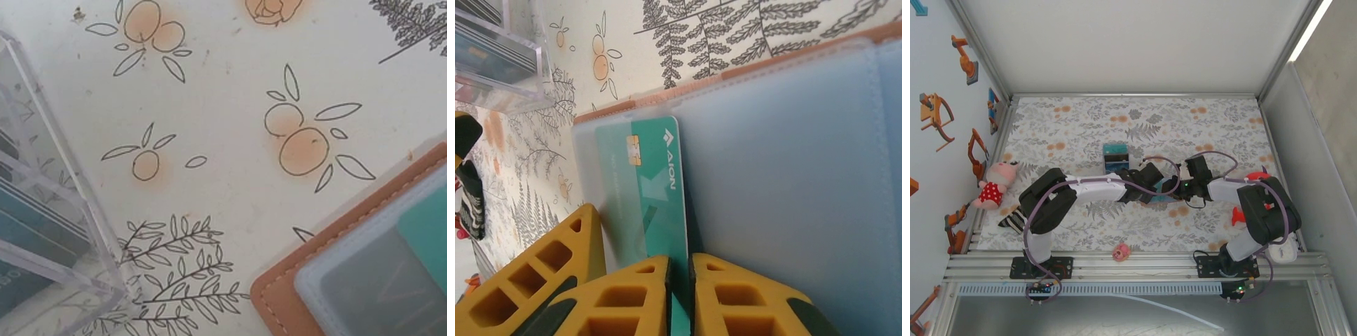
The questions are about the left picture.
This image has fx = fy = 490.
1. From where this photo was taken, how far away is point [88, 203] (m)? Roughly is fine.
Its depth is about 0.14 metres.
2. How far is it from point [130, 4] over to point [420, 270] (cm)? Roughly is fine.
About 11 centimetres apart.
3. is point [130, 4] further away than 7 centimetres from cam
Yes.
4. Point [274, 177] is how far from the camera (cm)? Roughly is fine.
It's roughly 12 centimetres from the lens.
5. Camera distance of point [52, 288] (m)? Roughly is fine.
It's about 0.13 metres away.
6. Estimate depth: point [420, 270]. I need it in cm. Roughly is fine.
10 centimetres.
